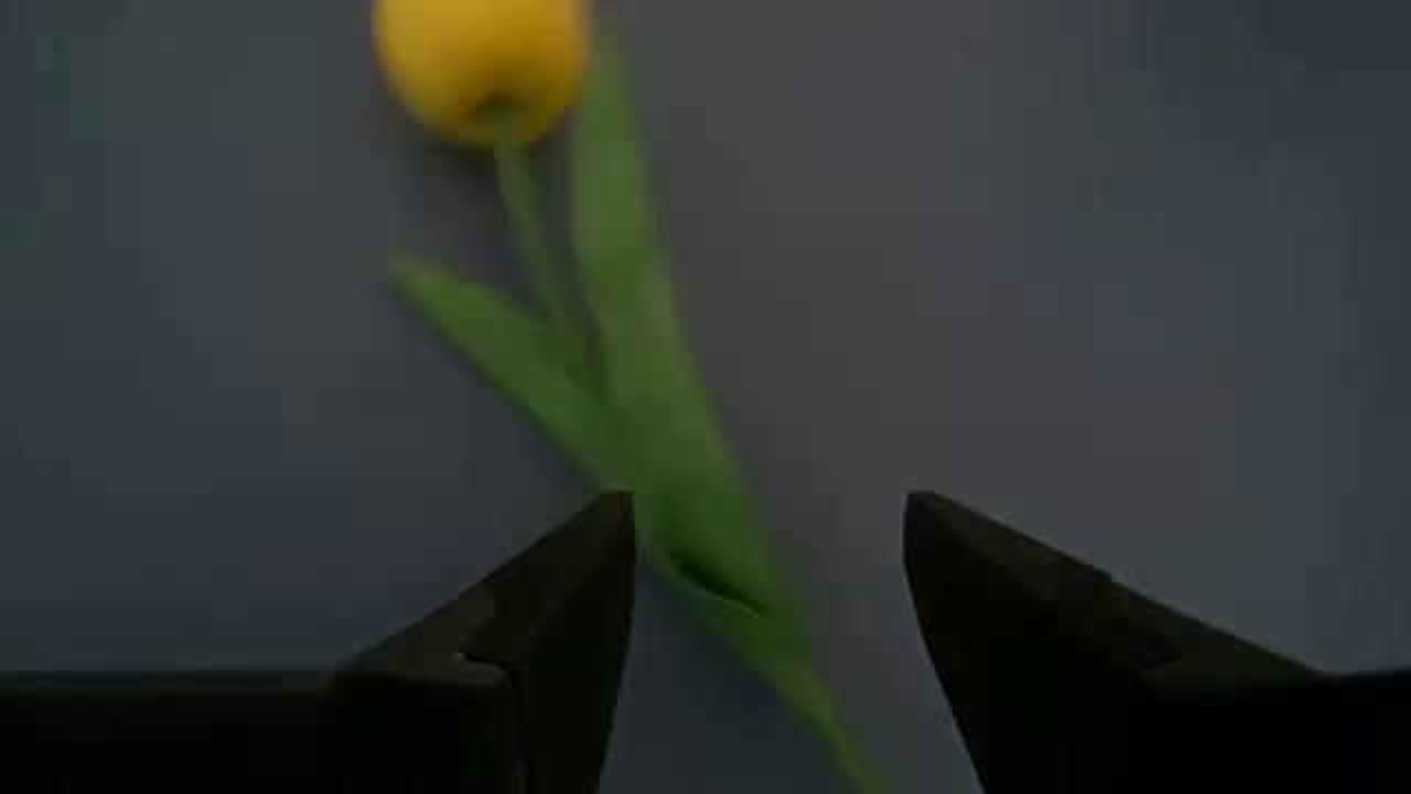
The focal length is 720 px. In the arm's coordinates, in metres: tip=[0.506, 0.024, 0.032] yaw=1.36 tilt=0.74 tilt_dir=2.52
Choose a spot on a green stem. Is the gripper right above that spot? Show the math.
Green stem: pixel (706, 519)
Spot straight below the gripper: (748, 537)
Gap right in the image ≈ -0.008 m
Gap up in the image ≈ 0.002 m
Image right, in the arm's axes = (cos(yaw), sin(yaw)) = (cos(1.36), sin(1.36)) = (0.209, 0.978)
Image up, in the arm's axes = (-sin(yaw), cos(yaw)) = (-0.978, 0.209)
Move = gap right × image right + gap up × image up = -0.008 × (0.209, 0.978) + 0.002 × (-0.978, 0.209) = (-0.004, -0.007) m
New position = tip + move = (0.506, 0.024) + (-0.004, -0.007) = (0.502, 0.017) m
Distance to move = √((-0.004)² + (-0.007)²) = 0.008 m
Lined up (within 0.02 m)? 0.008 < 0.02, so yes
